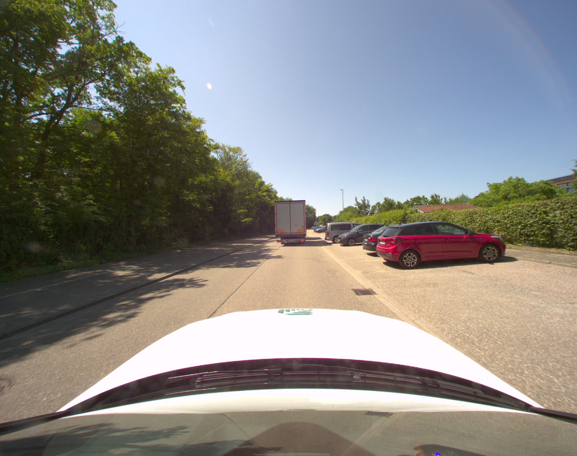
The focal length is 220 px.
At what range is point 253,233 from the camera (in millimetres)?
43397

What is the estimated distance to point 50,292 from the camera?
547 cm

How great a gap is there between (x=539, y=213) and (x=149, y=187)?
65.1 feet

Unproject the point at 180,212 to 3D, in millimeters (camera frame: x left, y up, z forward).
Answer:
(10432, 1353, 20100)

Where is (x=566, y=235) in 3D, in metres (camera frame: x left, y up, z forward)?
(-9.37, -0.28, 7.38)

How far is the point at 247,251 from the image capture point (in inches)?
603

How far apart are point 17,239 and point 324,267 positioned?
11.2 meters

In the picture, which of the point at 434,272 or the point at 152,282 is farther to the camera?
the point at 152,282

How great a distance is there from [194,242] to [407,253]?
20.4m

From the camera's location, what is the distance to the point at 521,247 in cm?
874

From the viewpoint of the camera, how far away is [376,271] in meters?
7.06

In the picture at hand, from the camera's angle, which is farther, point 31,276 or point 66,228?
point 66,228

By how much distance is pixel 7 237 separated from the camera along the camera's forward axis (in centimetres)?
780

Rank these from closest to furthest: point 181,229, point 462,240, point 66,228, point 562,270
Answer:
1. point 562,270
2. point 462,240
3. point 66,228
4. point 181,229

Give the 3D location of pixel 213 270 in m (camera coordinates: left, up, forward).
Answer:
(3.02, -1.67, 8.26)

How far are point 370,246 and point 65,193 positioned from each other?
13.3 metres

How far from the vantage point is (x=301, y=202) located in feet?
57.3

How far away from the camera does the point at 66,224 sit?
9.13 meters

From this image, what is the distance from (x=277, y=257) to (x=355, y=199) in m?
34.0

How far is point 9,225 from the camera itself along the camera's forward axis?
764 centimetres

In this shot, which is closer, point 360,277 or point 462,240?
point 360,277

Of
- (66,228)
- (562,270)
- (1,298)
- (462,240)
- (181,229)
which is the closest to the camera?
(1,298)

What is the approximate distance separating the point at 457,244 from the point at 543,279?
90.9 inches
